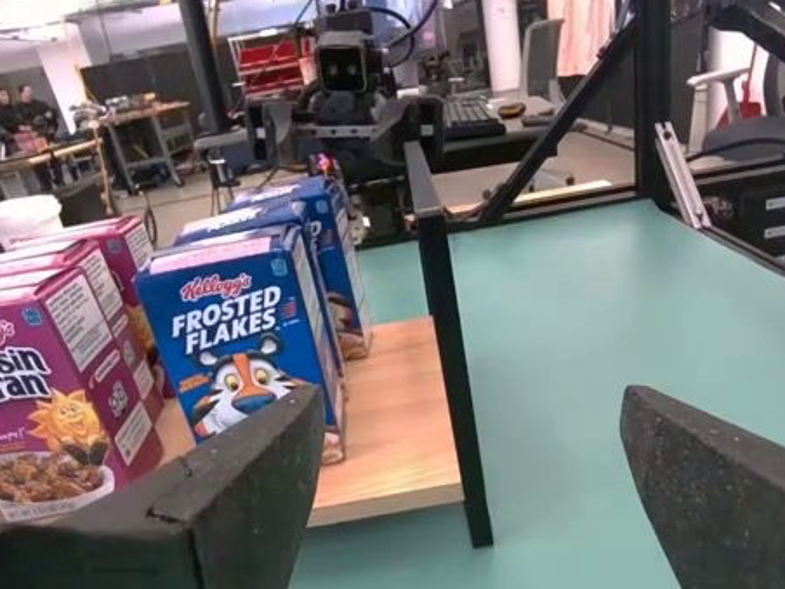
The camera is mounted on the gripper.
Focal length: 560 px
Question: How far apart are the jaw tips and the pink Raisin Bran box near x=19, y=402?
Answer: 26.2 centimetres.

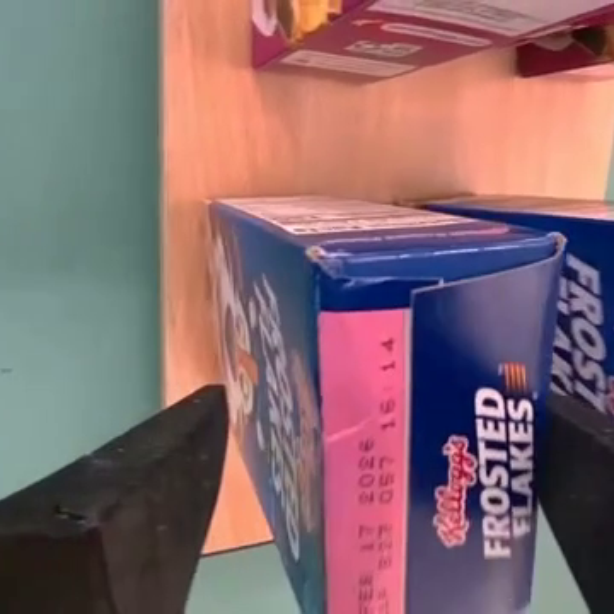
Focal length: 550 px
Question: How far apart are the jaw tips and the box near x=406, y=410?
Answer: 3.0 centimetres.

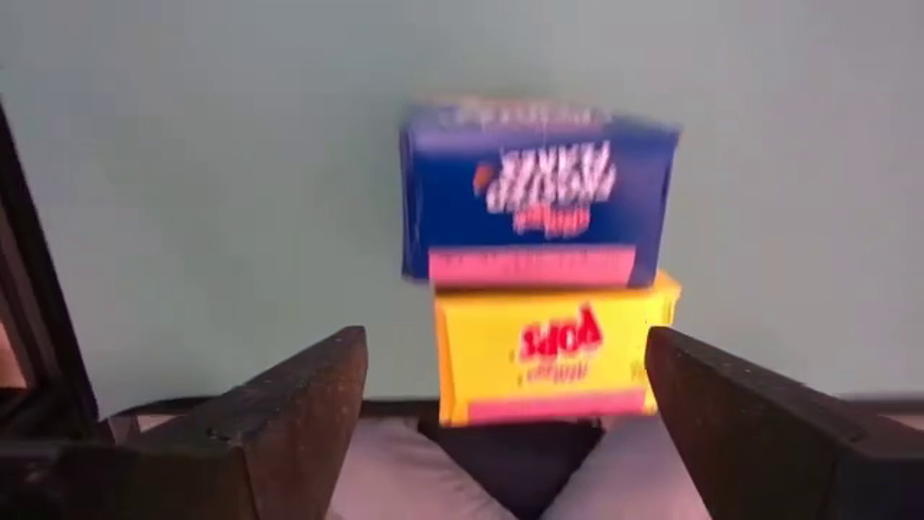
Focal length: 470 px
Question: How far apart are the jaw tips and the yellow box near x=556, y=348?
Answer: 3.9 centimetres.

